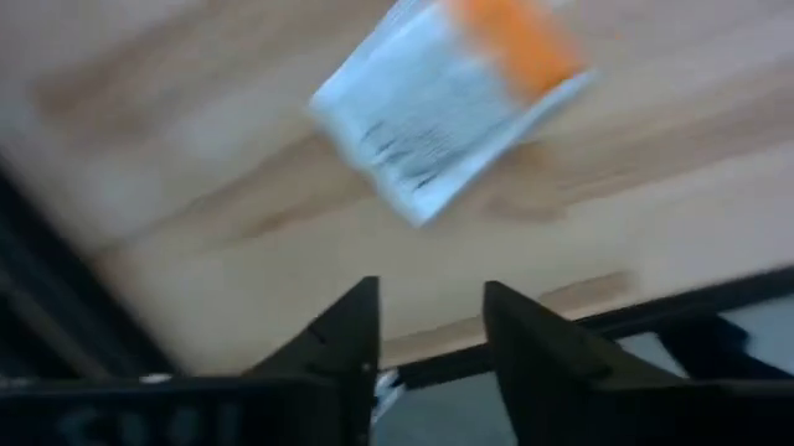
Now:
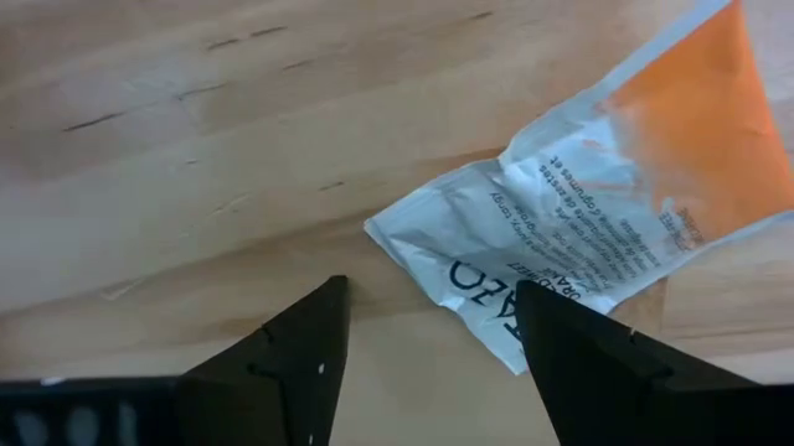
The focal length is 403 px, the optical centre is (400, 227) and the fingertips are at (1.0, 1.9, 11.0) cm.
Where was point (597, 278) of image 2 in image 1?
[460, 139]
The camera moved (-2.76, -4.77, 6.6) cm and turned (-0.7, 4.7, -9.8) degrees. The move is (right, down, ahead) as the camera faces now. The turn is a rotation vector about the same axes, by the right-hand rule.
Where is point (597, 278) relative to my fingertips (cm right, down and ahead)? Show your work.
Same point in image 1: (460, 139)
Lens distortion: small
Corrected for the turn = (460, 139) rotated by (0.7, -4.7, 9.8) degrees = (441, 143)
Disparity in x = 441 - 597 = -156 px
Pixels from centre = 441 - 400 = 41 px
Depth = (focal length × move right - pixels from centre × move ahead) / disparity = (403 × (-2.76) - 41 × 6.6) / (-156) = (-1112.28 - 270.6) / (-156) = -1382.88 / (-156) = 8.9 cm
Right of the camera = (x - centre x) × depth / focal length = (597 - 400) × 8.9 / 403 = 4.4 cm
Down from the camera = (y - centre y) × depth / focal length = (278 - 227) × 8.9 / 403 = 1.1 cm
Offset = (right, down, depth) - fingertips = (4.4, 1.1, 8.9) - (1.0, 1.9, 11.0) = (3.4, -0.8, -2.1) cm
Between the fingers? maybe
